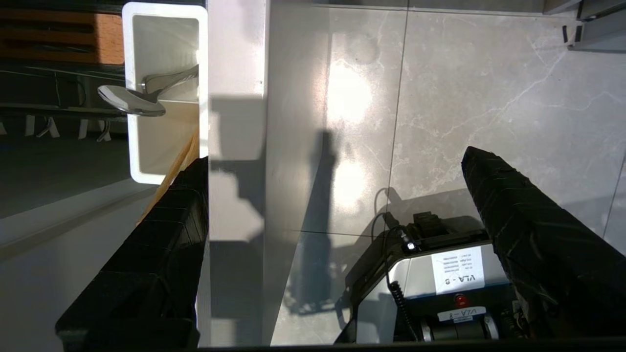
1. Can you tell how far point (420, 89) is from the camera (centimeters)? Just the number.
78.4
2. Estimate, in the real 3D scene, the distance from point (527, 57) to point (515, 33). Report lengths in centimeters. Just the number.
6.6
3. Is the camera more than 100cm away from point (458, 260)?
no
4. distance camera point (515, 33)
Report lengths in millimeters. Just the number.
740
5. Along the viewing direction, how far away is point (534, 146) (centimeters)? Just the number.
81.3
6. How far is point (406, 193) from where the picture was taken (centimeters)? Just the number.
85.3
